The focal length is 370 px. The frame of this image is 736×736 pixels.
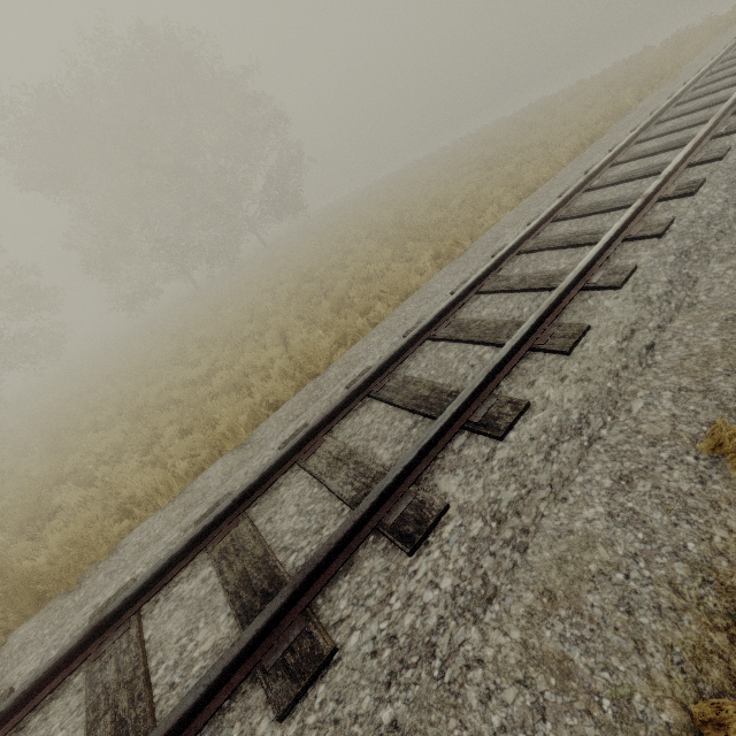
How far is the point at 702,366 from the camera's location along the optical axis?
3.04 metres

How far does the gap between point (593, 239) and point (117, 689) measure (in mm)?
7180

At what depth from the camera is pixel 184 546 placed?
3666 millimetres

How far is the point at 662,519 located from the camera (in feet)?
7.54

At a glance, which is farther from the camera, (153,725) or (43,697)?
(43,697)

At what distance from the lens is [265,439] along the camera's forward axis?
541 cm

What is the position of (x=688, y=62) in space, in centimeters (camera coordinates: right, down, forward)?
(1225, -1167, 1407)

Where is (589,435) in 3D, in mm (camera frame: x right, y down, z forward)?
(1795, 546, 2984)

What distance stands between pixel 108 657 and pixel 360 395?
3.40 m

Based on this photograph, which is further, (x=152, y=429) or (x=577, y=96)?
(x=577, y=96)

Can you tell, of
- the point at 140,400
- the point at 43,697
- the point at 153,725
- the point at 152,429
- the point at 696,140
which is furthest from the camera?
the point at 140,400

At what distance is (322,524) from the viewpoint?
3354mm

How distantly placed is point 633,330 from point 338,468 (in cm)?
323

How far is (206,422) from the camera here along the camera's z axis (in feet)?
23.1

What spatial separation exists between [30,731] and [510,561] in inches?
161

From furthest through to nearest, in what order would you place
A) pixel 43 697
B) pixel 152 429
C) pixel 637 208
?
pixel 152 429
pixel 637 208
pixel 43 697

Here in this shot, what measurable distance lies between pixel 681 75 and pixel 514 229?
11459 millimetres

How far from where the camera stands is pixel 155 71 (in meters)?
23.7

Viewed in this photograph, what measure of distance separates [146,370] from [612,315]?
14138 mm

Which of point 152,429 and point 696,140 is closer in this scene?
point 696,140

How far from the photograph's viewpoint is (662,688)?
5.83ft
